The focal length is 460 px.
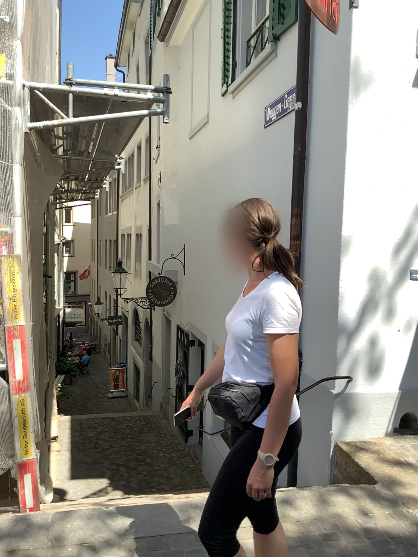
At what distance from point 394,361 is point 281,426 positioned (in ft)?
7.62

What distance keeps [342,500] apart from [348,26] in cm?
311

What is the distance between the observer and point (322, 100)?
3600mm

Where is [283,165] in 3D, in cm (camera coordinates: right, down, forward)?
(68, -104, 432)

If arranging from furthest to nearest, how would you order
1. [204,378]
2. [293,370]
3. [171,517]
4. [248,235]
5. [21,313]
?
[21,313] → [171,517] → [204,378] → [248,235] → [293,370]

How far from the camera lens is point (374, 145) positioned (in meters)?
3.33

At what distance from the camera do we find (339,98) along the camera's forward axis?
3371 mm

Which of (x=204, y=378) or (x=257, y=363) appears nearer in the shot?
(x=257, y=363)

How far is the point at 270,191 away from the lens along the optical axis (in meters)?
4.44

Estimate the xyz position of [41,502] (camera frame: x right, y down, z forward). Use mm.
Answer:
(-1242, 1665, 3422)

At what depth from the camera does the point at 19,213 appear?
3.33 m

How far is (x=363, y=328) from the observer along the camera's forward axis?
3445 mm

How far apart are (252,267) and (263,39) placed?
3719 millimetres

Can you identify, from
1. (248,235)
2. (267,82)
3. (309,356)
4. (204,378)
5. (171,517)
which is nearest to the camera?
(248,235)

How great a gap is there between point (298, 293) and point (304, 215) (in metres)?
2.49

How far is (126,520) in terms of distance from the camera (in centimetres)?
241

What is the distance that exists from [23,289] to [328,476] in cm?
266

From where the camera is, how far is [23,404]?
11.1 feet

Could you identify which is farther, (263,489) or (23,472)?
(23,472)

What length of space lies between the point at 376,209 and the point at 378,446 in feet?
5.63

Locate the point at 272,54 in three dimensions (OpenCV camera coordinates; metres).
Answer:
(0.59, -2.11, 4.39)

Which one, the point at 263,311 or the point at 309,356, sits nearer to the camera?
the point at 263,311

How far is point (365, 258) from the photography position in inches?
134
